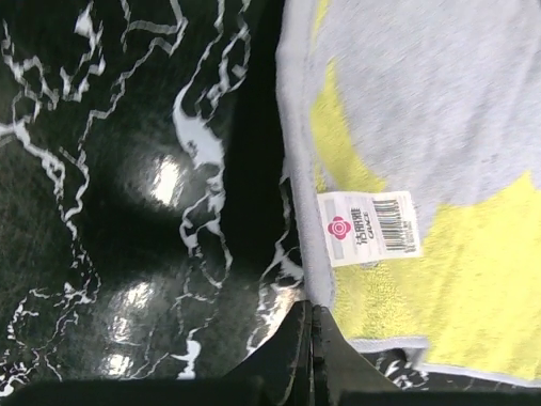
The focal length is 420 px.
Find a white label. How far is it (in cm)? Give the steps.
Location: (370, 228)
Edges: (365, 193), (373, 261)
Apparent span = sqrt((373 - 365)^2 + (261 - 193)^2) = 68 px
True span: about 4.0 cm
Depth = focal length * true span / apparent span = 420 * 4.0 / 68 = 24.7 cm
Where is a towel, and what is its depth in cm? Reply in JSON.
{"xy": [474, 110], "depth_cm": 25.6}
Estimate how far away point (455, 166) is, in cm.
25.9
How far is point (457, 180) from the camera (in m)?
0.263
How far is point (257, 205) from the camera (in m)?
0.200
